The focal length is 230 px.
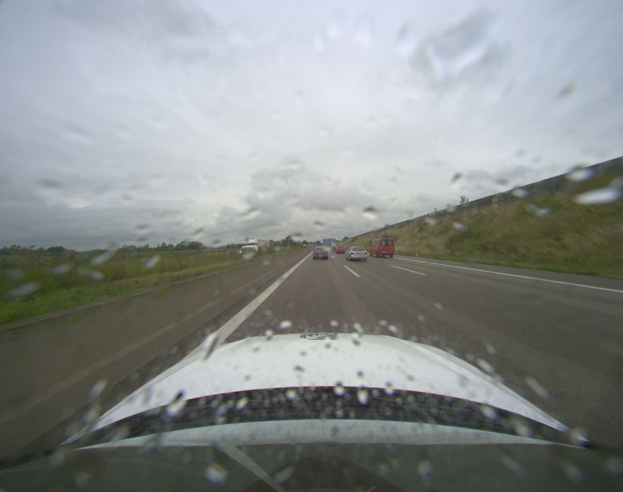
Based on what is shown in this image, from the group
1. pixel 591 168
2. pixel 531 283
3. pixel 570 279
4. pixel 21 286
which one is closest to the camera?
pixel 21 286

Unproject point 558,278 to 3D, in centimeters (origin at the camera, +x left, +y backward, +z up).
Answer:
(-1036, -996, -141)

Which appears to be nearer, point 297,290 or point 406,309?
point 406,309

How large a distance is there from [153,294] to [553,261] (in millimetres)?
22055

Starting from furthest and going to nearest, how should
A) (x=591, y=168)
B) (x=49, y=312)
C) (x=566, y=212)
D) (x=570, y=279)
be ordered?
1. (x=591, y=168)
2. (x=566, y=212)
3. (x=570, y=279)
4. (x=49, y=312)

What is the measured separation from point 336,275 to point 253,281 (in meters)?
4.81

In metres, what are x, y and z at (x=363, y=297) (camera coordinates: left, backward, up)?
(-1.42, -6.92, -1.54)

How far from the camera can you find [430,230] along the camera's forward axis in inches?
1774

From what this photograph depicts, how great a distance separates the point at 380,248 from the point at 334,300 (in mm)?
22330

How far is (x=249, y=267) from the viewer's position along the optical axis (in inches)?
324

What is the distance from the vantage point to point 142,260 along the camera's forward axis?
275 inches

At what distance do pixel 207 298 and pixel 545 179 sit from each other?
117 ft

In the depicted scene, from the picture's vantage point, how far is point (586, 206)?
18631 mm

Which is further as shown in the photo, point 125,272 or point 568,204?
point 568,204

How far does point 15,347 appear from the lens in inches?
74.0

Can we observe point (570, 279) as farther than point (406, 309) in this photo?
Yes

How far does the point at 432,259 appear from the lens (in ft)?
75.3

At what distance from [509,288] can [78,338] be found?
1053 centimetres

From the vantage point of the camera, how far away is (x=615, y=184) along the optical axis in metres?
17.8

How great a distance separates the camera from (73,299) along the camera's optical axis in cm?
297

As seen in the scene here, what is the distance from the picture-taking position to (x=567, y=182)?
77.3 ft

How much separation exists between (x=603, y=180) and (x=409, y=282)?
2533cm

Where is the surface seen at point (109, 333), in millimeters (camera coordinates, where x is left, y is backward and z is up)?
(2351, -2657, -997)
